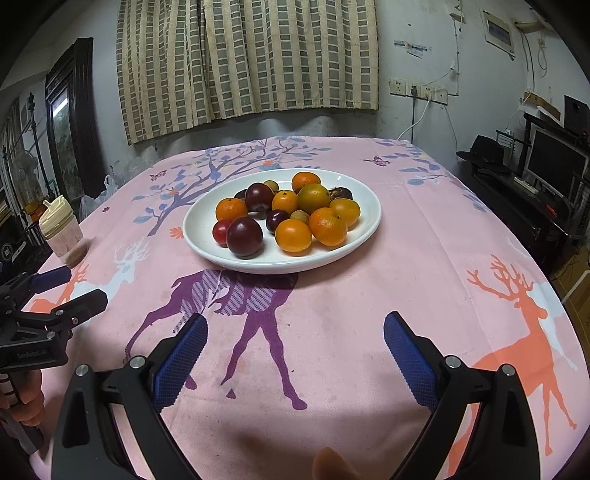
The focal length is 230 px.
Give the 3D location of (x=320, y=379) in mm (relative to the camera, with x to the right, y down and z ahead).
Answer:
(17, 90, 141)

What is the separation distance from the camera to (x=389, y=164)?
0.464 metres

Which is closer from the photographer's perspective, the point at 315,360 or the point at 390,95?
the point at 315,360

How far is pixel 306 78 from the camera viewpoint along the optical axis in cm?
83.8

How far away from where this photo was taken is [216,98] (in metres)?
0.830

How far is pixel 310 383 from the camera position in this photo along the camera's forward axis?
14.0 centimetres

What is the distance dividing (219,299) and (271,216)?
114 mm

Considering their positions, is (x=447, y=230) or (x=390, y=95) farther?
(x=390, y=95)

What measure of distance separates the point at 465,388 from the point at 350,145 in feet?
2.143

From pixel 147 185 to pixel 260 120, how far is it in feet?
2.412

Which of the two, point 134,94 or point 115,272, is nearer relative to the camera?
point 115,272

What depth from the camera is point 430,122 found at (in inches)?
35.64

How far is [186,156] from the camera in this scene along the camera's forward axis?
664 mm

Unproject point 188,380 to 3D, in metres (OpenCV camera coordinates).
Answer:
(-0.085, 0.101, 0.143)

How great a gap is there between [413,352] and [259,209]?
260mm

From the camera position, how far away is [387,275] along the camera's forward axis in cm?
21.2

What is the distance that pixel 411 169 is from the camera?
418mm

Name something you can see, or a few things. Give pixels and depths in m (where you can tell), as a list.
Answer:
- red cherry tomato (222, 230): 0.251 m
- straw spout (47, 204)
- monitor (557, 161)
- white oval plate (198, 232): 0.273 m
